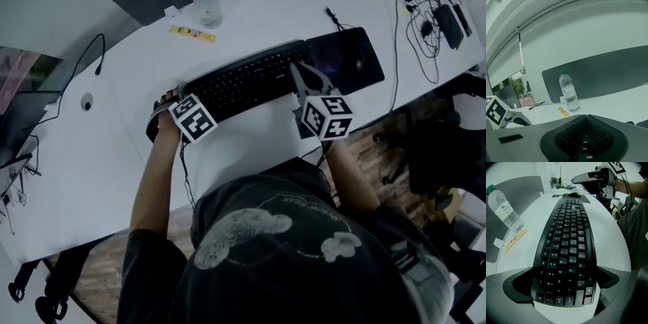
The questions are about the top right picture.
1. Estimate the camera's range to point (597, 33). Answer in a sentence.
The camera is 21.6 inches from point (597, 33).
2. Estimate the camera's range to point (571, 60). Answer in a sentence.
The camera is 26.9 inches from point (571, 60).
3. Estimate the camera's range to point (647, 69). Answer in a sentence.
The camera is 10.1 inches from point (647, 69).
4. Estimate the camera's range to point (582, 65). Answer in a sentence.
The camera is 15.6 inches from point (582, 65).
